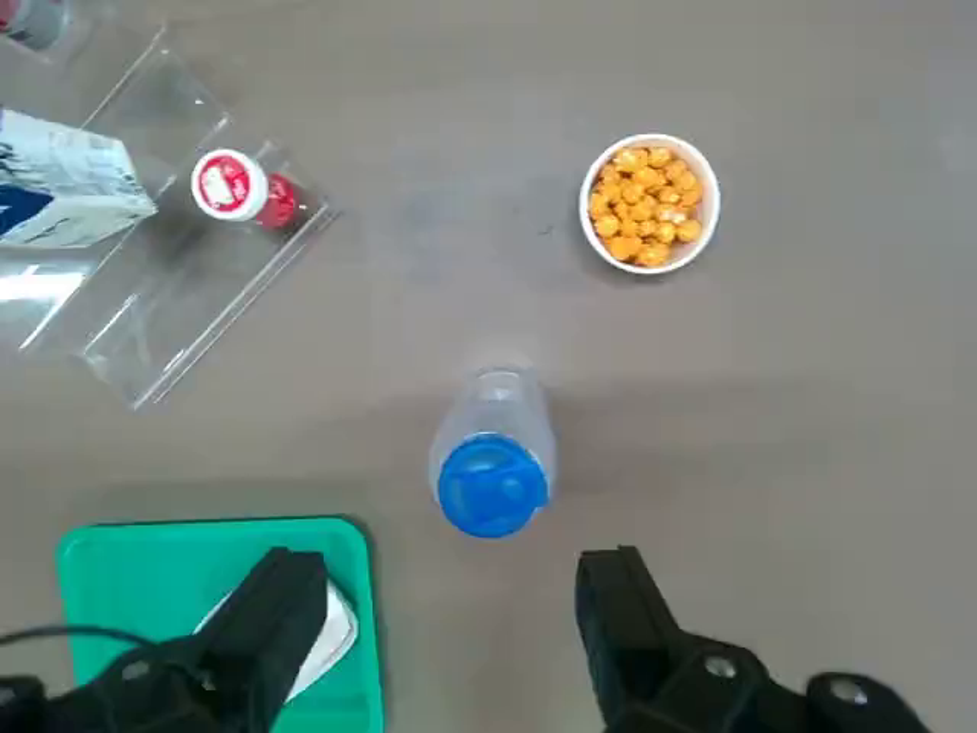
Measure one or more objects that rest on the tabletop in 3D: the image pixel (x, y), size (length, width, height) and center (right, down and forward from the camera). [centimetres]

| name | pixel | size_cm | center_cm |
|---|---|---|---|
| clear bottle with blue lid | [492, 468] | [7.9, 7.2, 25.1] | [1.0, 5.0, 47.5] |

